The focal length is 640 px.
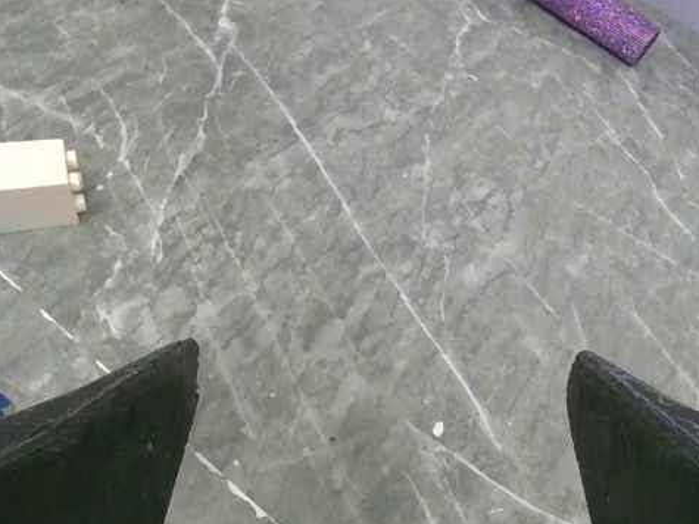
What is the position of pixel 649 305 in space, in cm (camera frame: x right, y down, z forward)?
(18.6, 2.7, 37.7)

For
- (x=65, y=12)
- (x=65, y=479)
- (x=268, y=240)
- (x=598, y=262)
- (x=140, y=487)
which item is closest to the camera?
(x=65, y=479)

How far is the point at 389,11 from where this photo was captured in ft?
1.71

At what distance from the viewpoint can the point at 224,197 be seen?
37.6 centimetres

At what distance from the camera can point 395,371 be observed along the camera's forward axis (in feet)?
1.06

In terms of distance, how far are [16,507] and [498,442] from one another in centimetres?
25.9

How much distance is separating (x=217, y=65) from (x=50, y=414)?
1.251 ft

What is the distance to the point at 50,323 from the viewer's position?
12.34 inches

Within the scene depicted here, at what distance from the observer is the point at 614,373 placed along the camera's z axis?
4.73 inches

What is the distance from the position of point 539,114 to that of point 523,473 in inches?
11.12

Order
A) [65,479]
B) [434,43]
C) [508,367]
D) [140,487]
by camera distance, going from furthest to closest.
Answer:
[434,43], [508,367], [140,487], [65,479]

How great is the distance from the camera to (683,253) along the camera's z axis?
40.8 centimetres

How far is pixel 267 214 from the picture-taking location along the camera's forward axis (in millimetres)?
374

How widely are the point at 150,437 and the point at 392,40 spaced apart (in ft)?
1.42

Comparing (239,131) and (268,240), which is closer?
(268,240)

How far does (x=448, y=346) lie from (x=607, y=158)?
0.22 m

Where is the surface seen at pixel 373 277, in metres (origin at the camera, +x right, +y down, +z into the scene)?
(0.014, 0.009, 0.358)

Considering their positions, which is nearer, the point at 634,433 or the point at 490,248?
the point at 634,433

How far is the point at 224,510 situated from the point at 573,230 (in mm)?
271

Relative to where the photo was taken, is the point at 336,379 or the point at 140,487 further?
the point at 336,379

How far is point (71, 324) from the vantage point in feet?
1.03

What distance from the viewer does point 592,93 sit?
1.651 ft

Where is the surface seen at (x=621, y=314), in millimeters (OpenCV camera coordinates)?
(165, 31, 369)
